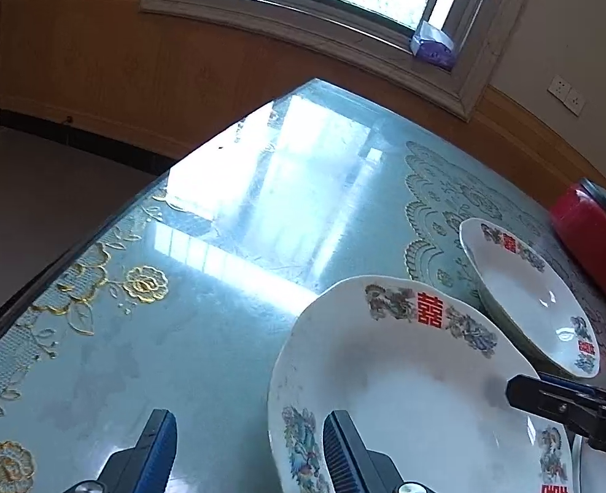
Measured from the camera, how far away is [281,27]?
129.9 cm

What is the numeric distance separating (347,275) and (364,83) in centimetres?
127.5

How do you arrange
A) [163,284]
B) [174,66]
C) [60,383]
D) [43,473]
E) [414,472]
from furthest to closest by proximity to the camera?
1. [174,66]
2. [163,284]
3. [414,472]
4. [60,383]
5. [43,473]

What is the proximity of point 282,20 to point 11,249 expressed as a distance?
1360mm

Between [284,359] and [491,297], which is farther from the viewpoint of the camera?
[491,297]

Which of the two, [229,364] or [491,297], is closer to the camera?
[229,364]

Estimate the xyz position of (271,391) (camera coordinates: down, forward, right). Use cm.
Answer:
(5.4, 13.3, -1.1)

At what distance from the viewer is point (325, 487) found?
123 mm

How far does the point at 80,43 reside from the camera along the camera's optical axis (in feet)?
4.70

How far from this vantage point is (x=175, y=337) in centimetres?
18.7

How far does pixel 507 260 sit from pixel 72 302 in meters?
0.41

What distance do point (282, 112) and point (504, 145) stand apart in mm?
1179

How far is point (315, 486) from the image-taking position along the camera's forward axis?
11.9 centimetres

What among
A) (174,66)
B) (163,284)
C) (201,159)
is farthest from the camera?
(174,66)

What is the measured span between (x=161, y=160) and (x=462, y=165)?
143.5cm

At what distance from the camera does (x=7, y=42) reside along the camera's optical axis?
4.739 feet

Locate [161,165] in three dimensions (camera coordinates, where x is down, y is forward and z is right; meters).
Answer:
(-0.413, 1.720, -0.667)

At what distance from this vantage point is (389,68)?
1297 mm

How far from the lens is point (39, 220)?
1.27 metres

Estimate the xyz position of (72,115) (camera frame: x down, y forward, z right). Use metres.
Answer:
(-0.761, 1.653, -1.168)

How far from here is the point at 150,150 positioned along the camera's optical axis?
66.77 inches

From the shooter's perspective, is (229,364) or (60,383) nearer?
(60,383)

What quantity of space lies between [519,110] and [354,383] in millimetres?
1482
